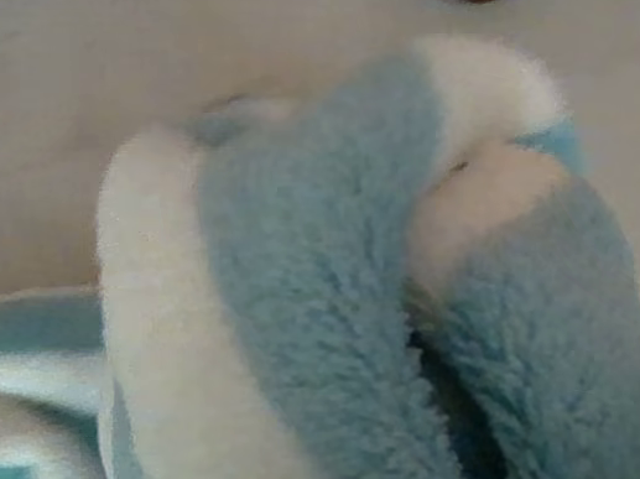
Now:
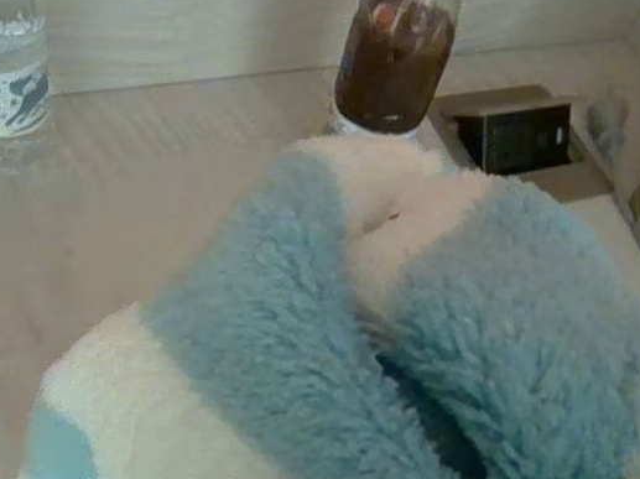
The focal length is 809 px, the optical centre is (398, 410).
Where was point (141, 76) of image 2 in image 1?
out of view
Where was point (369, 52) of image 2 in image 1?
out of view
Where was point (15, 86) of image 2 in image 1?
out of view
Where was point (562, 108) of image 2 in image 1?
out of view
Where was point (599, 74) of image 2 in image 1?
out of view
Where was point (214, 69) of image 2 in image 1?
out of view
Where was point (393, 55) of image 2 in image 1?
out of view
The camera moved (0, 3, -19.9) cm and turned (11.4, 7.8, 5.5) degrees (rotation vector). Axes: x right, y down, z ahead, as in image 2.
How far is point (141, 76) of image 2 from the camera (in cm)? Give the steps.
In image 1: out of view, so can't triangulate
Estimated depth: about 61.0 cm
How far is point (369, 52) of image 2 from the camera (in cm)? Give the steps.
In image 1: out of view, so can't triangulate
Estimated depth: about 49.3 cm
